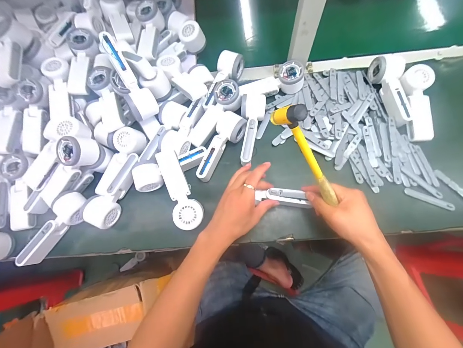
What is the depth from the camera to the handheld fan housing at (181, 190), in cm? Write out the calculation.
Opposite edges: (170, 149), (192, 229)
Physical size across the view ≈ 16.8 cm
Apparent size = √((192 - 170)² + (229 - 149)²) = 83 px
Focal length ≈ 210 px
Distance = focal length · physical size / apparent size = 210 · 16.8 / 83 = 42.5 cm
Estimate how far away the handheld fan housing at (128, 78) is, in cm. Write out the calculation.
Opposite edges: (105, 32), (150, 117)
Physical size across the view ≈ 20.2 cm
Apparent size = √((150 - 105)² + (117 - 32)²) = 96 px
Distance = focal length · physical size / apparent size = 210 · 20.2 / 96 = 44.2 cm
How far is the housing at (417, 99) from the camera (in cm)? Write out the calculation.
Opposite edges: (417, 64), (417, 141)
Physical size across the view ≈ 17.0 cm
Apparent size = 141 - 64 = 77 px
Distance = focal length · physical size / apparent size = 210 · 17.0 / 77 = 46.4 cm
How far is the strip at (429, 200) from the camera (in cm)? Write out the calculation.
Opposite edges: (404, 190), (455, 208)
Physical size across the view ≈ 11.1 cm
Apparent size = √((455 - 404)² + (208 - 190)²) = 54 px
Distance = focal length · physical size / apparent size = 210 · 11.1 / 54 = 43.2 cm
